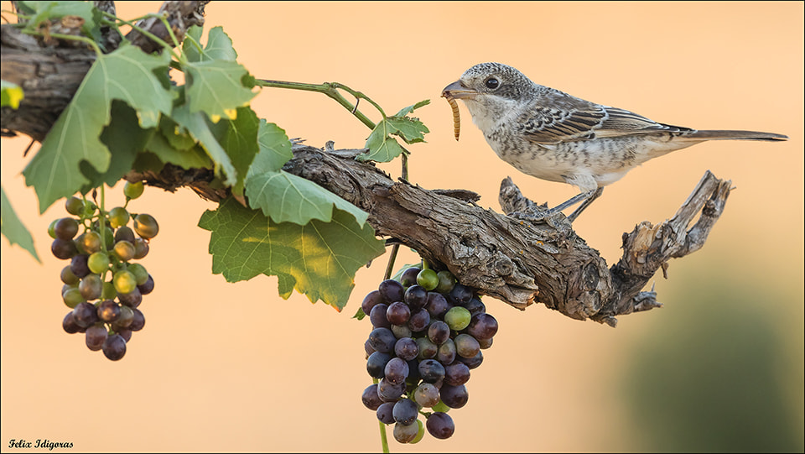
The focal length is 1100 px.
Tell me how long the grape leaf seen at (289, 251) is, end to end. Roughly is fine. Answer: roughly 10 cm
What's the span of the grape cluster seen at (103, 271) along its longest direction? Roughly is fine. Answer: roughly 9 cm
